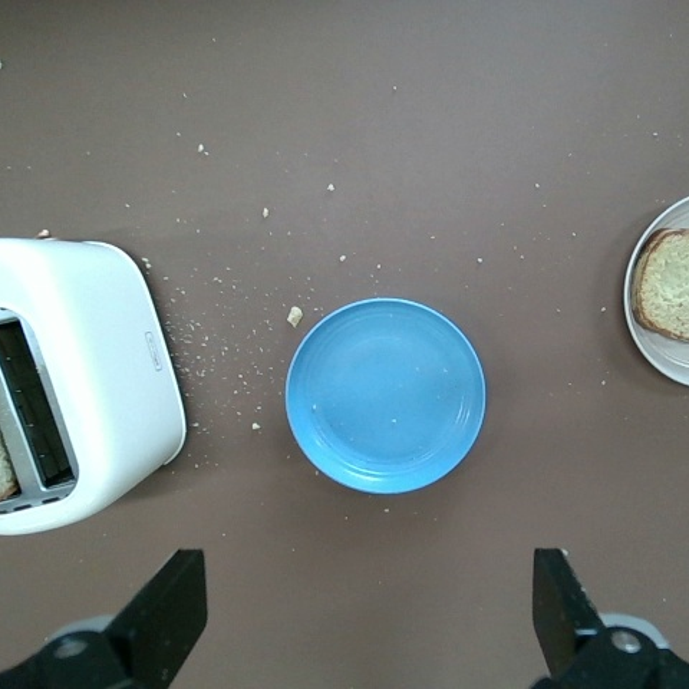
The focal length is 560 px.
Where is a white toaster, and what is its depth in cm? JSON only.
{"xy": [55, 319], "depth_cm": 39.9}
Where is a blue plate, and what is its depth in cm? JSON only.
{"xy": [383, 376], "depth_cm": 56.5}
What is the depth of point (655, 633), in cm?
61.4
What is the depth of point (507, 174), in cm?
54.7
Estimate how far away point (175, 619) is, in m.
0.130
